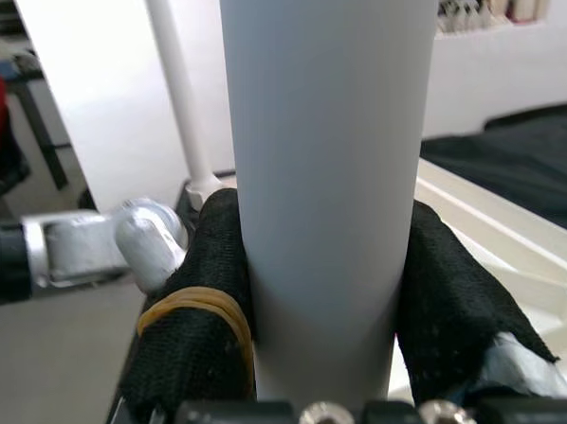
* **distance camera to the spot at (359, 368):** 7.7 centimeters
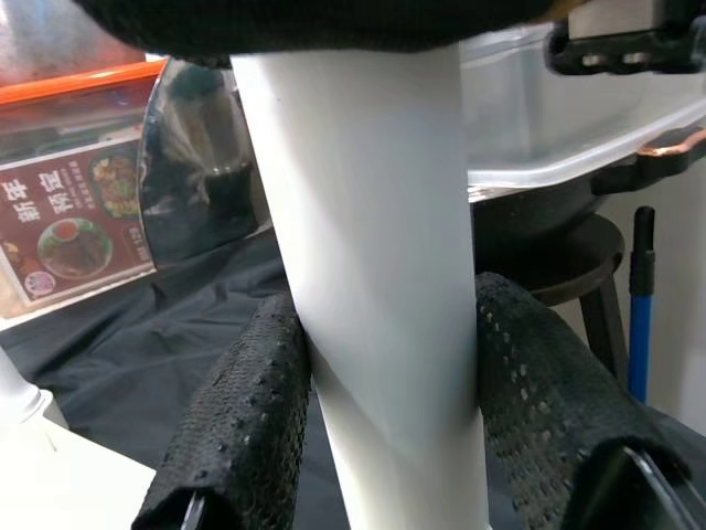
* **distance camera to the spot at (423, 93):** 6.4 centimeters
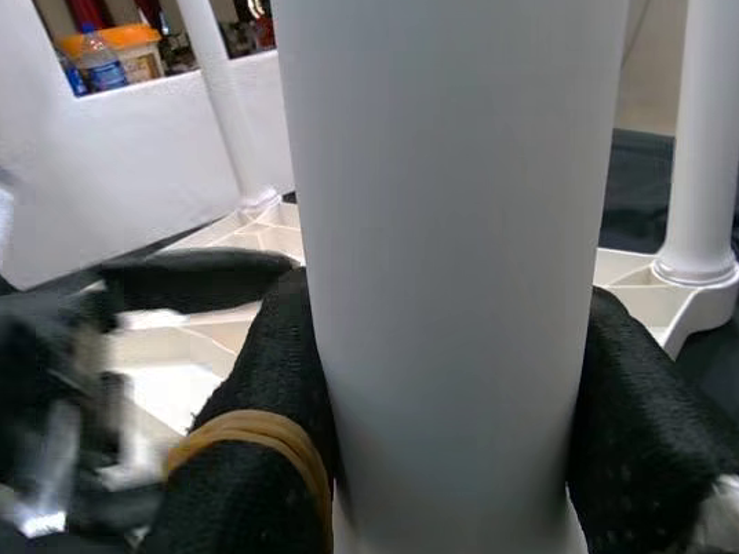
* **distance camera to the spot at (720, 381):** 31.1 centimeters
